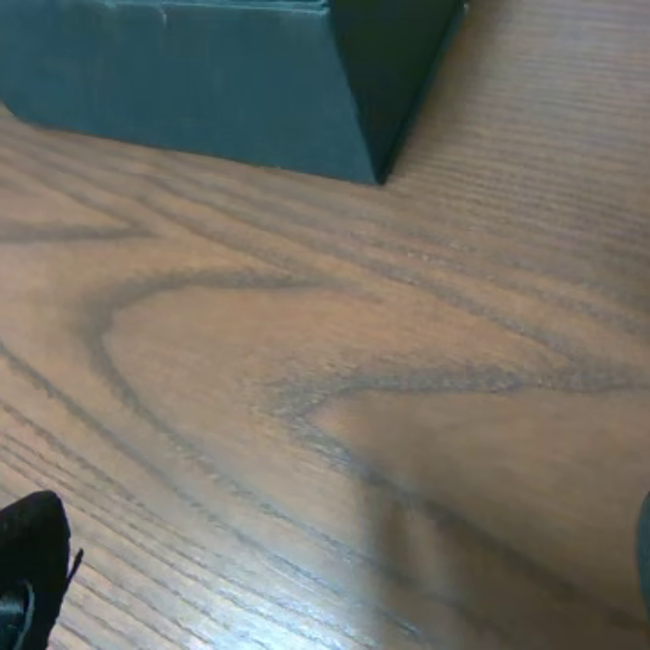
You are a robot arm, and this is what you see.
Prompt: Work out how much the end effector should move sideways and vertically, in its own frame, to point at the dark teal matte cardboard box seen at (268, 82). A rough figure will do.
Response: left 27 mm, up 63 mm

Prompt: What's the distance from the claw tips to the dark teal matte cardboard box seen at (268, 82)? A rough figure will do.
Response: 158 mm

